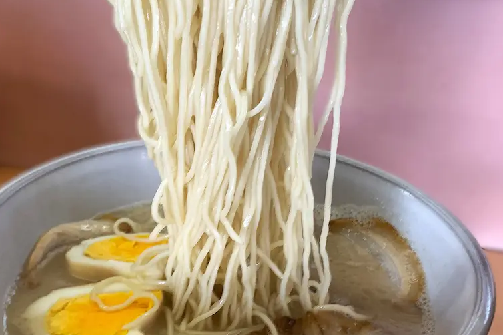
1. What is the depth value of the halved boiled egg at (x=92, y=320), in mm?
406 mm
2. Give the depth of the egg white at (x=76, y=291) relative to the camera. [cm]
42.0 cm
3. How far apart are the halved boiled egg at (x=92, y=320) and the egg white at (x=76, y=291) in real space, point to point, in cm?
2.0 cm
